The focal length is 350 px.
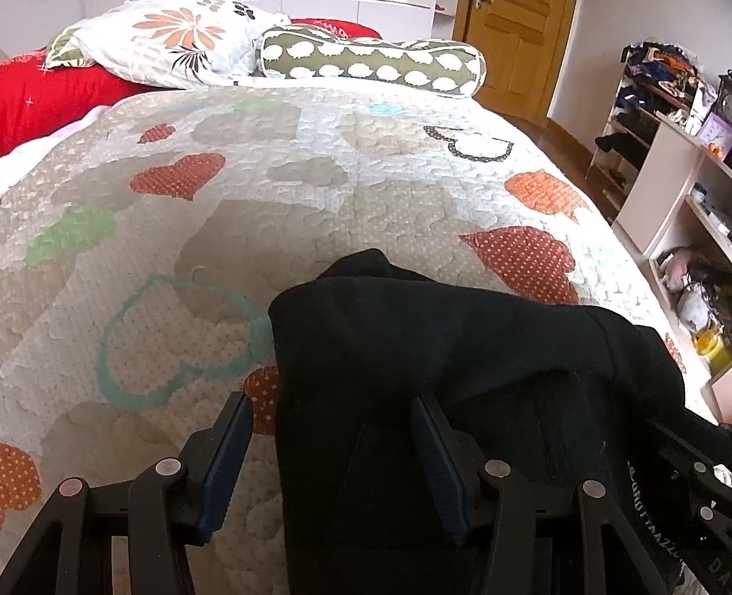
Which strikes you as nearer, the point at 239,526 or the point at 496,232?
the point at 239,526

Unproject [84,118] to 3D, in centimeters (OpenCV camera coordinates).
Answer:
(-49.4, -34.0, 41.3)

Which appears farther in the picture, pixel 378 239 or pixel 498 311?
pixel 378 239

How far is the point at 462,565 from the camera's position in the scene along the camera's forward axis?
3.48 inches

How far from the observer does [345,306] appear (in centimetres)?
13.5

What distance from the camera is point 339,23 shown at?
0.896 metres

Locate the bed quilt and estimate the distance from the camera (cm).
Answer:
[154, 266], 19.2 cm

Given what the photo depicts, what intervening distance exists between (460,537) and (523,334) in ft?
0.303

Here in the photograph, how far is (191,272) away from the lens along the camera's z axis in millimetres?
191

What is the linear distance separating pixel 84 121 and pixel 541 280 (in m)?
0.700

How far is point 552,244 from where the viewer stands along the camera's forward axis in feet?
0.835

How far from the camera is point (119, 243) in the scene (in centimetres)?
20.4

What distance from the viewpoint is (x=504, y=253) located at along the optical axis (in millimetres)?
238

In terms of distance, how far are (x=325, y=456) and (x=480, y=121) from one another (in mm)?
512

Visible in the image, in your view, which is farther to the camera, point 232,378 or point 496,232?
point 496,232

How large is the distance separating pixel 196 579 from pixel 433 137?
0.427m

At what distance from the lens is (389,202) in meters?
0.262

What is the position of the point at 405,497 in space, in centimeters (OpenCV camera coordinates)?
(1.5, 6.6, 10.2)
